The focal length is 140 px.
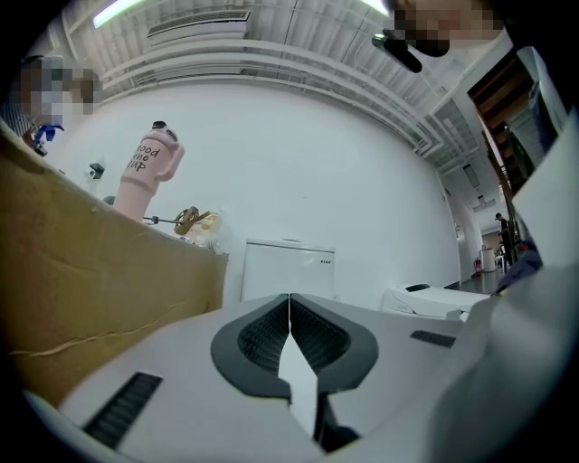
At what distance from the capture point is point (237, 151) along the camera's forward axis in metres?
0.808

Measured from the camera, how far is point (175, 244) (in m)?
0.182

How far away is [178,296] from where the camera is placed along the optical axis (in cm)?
20.6

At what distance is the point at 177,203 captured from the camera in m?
0.636

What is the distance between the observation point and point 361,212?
921mm

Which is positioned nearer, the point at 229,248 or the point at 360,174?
the point at 229,248

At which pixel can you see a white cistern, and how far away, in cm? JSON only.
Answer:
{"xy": [288, 267], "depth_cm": 48.6}

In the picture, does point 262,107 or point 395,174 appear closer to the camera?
point 262,107

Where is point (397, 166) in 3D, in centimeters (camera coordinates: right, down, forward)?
(128.6, -74.3, 128.0)

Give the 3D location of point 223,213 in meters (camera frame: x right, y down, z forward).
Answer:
(-0.352, -0.084, 0.687)

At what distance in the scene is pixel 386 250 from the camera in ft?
2.953

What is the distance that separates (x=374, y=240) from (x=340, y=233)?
307mm

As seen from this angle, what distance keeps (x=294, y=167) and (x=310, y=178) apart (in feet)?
0.436

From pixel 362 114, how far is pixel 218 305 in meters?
2.586

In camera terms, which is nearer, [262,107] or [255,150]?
[255,150]

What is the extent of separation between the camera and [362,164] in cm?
108.4

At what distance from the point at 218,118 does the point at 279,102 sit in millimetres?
639

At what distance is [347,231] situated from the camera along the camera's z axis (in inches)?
33.46
